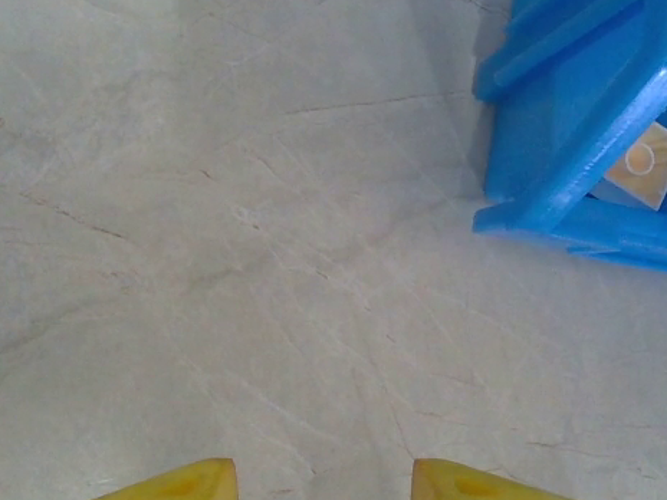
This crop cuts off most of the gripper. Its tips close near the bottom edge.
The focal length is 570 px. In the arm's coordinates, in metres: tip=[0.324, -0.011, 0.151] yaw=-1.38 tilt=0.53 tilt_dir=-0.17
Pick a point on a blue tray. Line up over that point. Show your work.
Blue tray: at (613, 51)
Going straight down, the gripper lands at: (253, 378)
Gap right in the image: about 0.091 m
Gap up in the image: about 0.097 m
Image right, in the arm's axes = (cos(yaw), sin(yaw)) = (cos(-1.38), sin(-1.38)) = (0.190, -0.982)
Image up, in the arm's axes = (-sin(yaw), cos(yaw)) = (0.982, 0.190)
Move = gap right * image right + gap up * image up = 0.091 * (0.190, -0.982) + 0.097 * (0.982, 0.190) = (0.113, -0.071) m
Goal = tip + move = (0.324, -0.011) + (0.113, -0.071) = (0.437, -0.082) m
Distance to move = sqrt(0.113^2 + (-0.071)^2) = 0.133 m
Lined up to begin with (within 0.02 m)? 0.133 >= 0.02, so no
